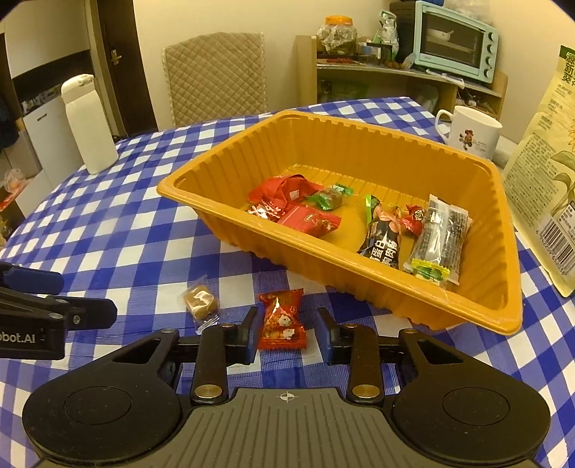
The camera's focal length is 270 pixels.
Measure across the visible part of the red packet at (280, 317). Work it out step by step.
Actual span ~ 4.0 cm
Edge pixels: (280, 291), (282, 349)
Apparent span = sqrt((282 - 280)**2 + (349 - 291)**2) = 58 px
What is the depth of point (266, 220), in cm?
16.1
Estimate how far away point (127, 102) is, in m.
2.302
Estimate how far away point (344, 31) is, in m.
0.796
